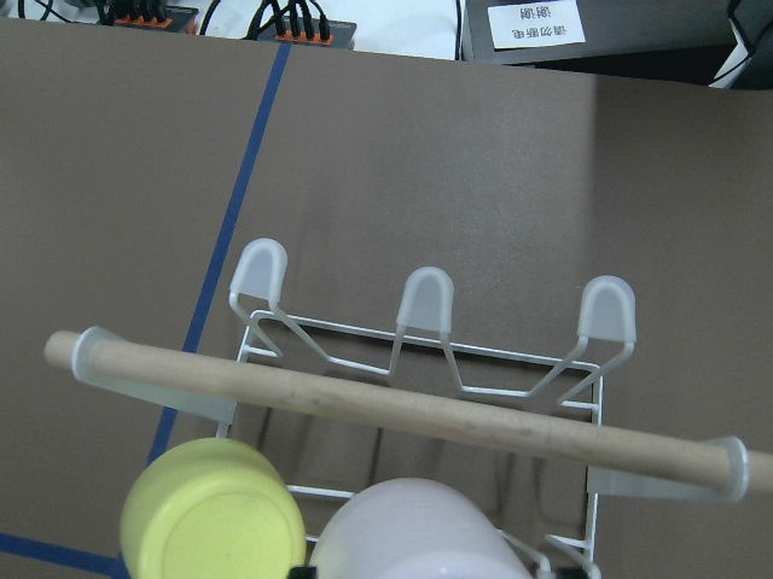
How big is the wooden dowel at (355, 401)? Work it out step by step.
Actual size: about 21.4 cm
Opposite edges: (91, 354), (728, 469)
Size in the image = sqrt((728 - 91)^2 + (469 - 354)^2) = 647 px
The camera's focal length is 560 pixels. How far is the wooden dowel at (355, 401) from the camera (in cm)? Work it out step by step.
Distance from the camera = focal length * actual size / size in the image = 560 * 21.4 / 647 = 18.5 cm
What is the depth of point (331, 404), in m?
0.186
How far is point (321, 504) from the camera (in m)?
0.337
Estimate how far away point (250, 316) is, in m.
0.375
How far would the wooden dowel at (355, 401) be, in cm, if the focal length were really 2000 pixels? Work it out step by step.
Distance from the camera = focal length * actual size / size in the image = 2000 * 21.4 / 647 = 66.2 cm
